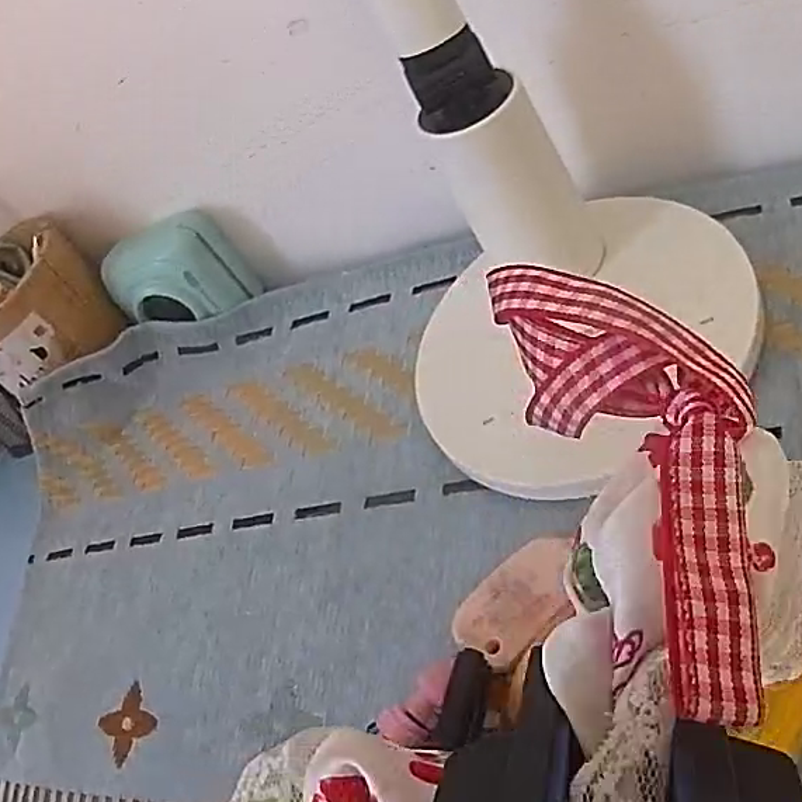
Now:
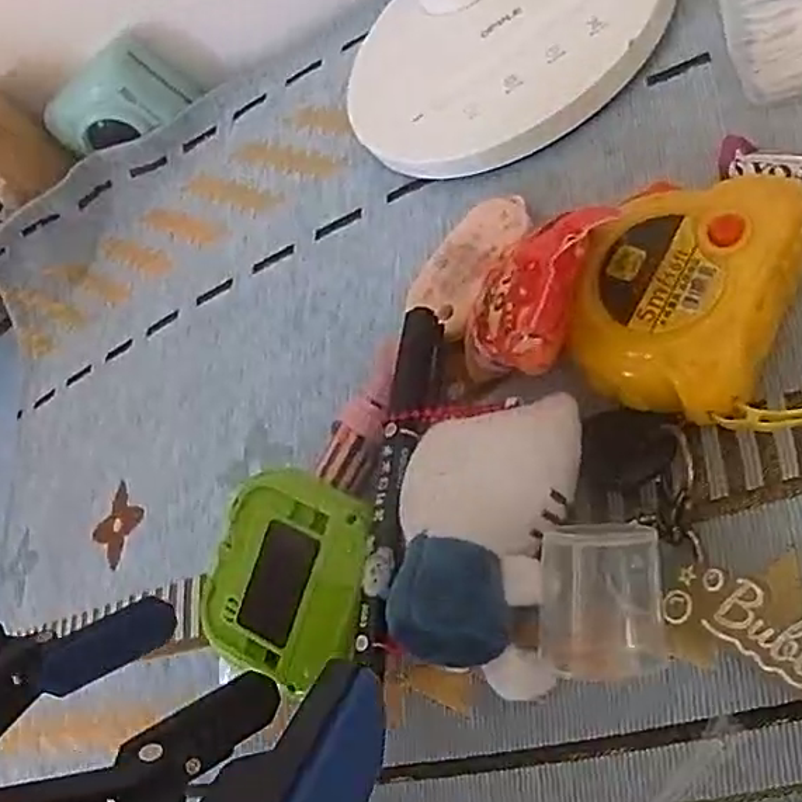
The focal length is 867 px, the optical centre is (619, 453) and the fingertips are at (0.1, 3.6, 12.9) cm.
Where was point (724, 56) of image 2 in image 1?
[796, 437]
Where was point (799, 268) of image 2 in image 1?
out of view
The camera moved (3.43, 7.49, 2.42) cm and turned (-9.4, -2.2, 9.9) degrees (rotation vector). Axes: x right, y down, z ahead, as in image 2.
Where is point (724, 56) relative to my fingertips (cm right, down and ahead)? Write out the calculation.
In image 1: (796, 437)
Lens distortion: too large to triangulate
Depth by eye: about 29.7 cm
Right of the camera: about 3.9 cm
Down from the camera: about -14.8 cm
Offset = (right, down, depth) - fingertips = (3.9, -14.8, 29.7) - (0.1, 3.6, 12.9) = (3.8, -18.4, 16.8) cm
Would the fingertips close on that exact spot? no
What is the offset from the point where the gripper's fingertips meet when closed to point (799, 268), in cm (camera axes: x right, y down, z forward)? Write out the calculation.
In image 1: out of view, so can't triangulate
Depth by eye: about 24.2 cm
Right of the camera: about 5.2 cm
Down from the camera: about -5.3 cm
Offset = (right, down, depth) - fingertips = (5.2, -5.3, 24.2) - (0.1, 3.6, 12.9) = (5.1, -8.9, 11.3) cm
Would the fingertips close on that exact spot? no
